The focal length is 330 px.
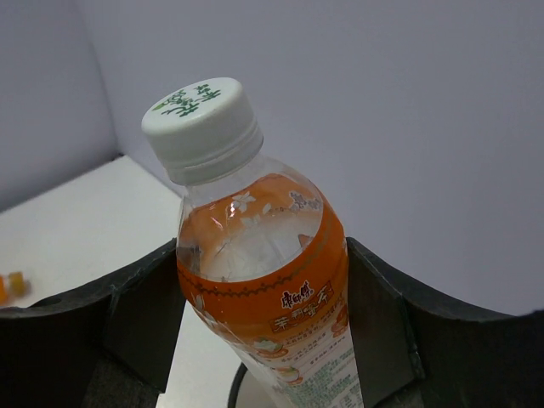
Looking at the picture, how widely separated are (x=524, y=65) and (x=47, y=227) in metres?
0.894

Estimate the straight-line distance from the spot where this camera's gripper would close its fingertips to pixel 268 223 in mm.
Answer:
47

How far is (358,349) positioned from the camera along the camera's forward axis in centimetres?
11.4

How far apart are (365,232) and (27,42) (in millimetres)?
780

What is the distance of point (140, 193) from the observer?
0.854 metres

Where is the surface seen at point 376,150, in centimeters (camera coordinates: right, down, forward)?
(11.5, -6.1, 39.8)

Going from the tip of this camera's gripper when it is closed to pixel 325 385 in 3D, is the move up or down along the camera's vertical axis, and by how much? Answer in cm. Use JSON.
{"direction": "down", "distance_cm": 6.4}

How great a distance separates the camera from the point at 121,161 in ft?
3.084

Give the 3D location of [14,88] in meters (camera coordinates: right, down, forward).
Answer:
(-0.572, -0.243, 0.710)

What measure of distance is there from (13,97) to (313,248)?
88.2cm

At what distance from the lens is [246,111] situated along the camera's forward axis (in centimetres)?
9.7

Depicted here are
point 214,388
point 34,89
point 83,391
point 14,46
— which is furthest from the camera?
point 34,89

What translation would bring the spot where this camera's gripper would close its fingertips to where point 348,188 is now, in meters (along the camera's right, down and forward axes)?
(0.100, -0.037, 0.309)

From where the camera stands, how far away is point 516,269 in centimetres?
35.5

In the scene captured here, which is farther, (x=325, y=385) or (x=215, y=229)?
(x=325, y=385)

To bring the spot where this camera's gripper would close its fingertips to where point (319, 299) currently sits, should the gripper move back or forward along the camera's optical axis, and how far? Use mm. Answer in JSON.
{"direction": "back", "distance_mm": 42}

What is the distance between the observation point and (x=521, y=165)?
30.1 cm

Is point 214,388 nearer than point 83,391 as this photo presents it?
No

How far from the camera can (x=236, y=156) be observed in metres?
0.097

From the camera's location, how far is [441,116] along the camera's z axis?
1.073 feet

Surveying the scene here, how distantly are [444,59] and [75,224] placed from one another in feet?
2.621

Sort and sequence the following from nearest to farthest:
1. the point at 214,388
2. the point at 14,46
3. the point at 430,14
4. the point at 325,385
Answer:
the point at 325,385
the point at 430,14
the point at 214,388
the point at 14,46

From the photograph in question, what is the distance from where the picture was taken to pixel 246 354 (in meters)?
0.128

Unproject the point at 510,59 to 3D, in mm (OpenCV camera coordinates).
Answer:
(187, -115, 267)

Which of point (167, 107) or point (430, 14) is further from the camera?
point (430, 14)

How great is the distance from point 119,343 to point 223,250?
3.7cm

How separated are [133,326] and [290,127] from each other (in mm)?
413
